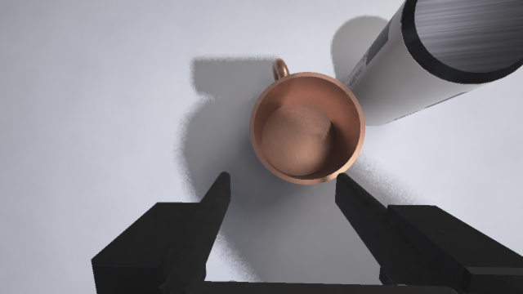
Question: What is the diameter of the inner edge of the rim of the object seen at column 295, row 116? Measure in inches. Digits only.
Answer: 3.1

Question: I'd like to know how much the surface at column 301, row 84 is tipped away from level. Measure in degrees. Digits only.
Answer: 90

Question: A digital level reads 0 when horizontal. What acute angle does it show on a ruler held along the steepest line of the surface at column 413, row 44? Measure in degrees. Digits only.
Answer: 45

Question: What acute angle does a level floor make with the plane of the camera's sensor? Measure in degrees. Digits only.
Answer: 7

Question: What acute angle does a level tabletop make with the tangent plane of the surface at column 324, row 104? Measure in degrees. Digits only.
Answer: 90

